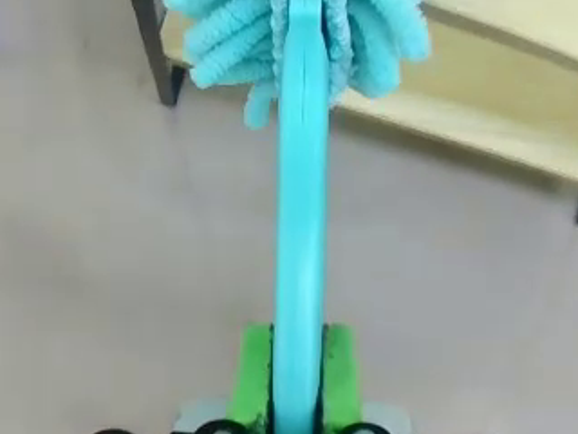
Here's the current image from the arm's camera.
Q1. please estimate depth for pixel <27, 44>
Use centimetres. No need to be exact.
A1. Roughly 52cm

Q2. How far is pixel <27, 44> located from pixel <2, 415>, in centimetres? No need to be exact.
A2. Roughly 32cm

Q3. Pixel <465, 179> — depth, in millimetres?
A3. Roughly 569mm

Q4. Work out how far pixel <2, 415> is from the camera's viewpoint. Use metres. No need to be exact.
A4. Roughly 0.51m

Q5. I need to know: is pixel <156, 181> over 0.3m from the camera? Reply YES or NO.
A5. YES

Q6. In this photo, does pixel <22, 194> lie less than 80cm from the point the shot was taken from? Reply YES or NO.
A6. YES

